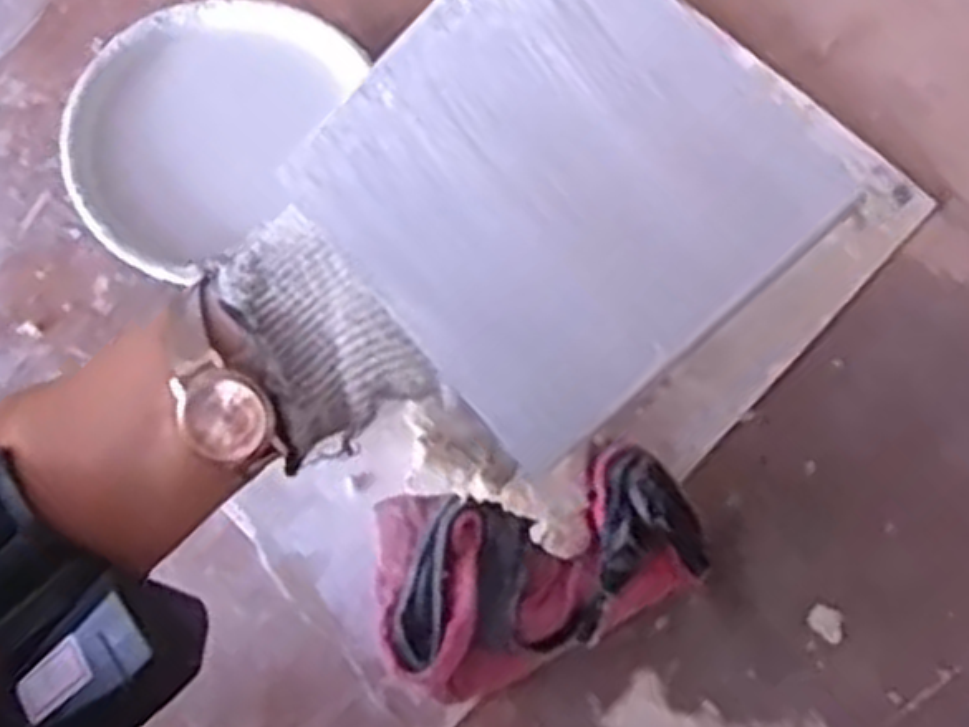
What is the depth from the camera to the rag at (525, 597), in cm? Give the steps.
Edges: (378, 610), (703, 534)
True span parallel to the image plane ≈ 16.2 cm
Span in pixels = sqrt((703 - 378)^2 + (610 - 534)^2) = 334 px
Focal length ≈ 1270 px
Depth = focal length * true span / span in pixels = 1270 * 16.2 / 334 = 61.6 cm
